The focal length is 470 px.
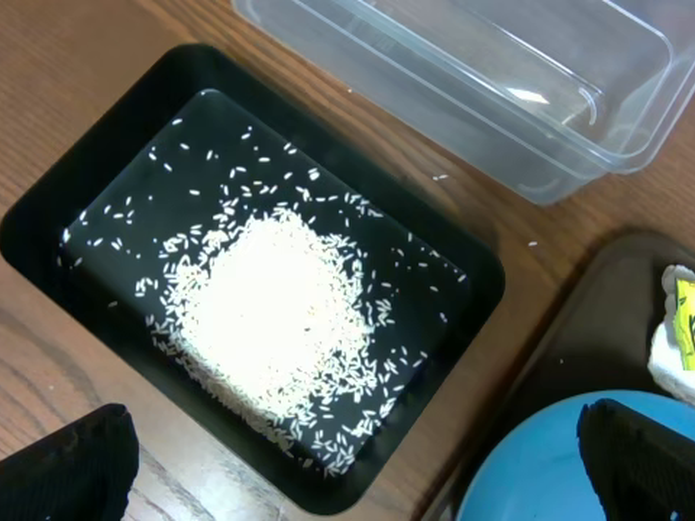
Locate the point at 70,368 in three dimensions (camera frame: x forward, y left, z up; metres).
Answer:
(0.308, 0.181, -0.070)

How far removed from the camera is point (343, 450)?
0.983ft

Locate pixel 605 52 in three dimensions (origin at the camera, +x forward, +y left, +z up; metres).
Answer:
(0.341, -0.191, 0.154)

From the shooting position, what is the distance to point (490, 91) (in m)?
0.261

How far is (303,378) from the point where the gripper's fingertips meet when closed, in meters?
0.219

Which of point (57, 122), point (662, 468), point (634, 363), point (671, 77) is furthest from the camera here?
point (57, 122)

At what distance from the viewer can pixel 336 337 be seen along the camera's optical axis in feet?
1.030

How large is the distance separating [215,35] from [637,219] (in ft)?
1.144

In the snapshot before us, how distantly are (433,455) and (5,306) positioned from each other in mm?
300

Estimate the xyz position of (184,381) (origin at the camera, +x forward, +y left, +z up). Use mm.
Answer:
(304, 105, -78)

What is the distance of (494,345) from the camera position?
0.318 meters

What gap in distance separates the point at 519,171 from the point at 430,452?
195 millimetres

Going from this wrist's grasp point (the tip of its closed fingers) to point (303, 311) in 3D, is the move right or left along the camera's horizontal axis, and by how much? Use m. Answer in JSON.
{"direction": "left", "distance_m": 0.030}

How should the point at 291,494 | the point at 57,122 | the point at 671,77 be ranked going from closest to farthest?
the point at 291,494, the point at 671,77, the point at 57,122

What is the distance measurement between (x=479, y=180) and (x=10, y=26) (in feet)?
1.226

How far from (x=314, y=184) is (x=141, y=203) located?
12.2 centimetres

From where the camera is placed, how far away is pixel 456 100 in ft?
0.934

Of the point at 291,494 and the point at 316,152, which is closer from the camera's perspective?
the point at 291,494

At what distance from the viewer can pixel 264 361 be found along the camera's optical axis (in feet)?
1.014

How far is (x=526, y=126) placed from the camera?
269mm

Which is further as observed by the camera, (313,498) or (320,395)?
(320,395)

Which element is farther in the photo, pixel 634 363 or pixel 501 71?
pixel 501 71

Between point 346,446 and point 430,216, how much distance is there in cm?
16.0

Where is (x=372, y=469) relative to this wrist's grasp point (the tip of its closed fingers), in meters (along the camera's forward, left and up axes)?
(0.180, -0.014, -0.089)

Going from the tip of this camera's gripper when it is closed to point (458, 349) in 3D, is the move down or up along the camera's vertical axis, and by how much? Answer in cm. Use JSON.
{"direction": "down", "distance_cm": 2.4}

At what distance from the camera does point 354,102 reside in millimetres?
355

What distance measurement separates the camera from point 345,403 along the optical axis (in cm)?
30.5
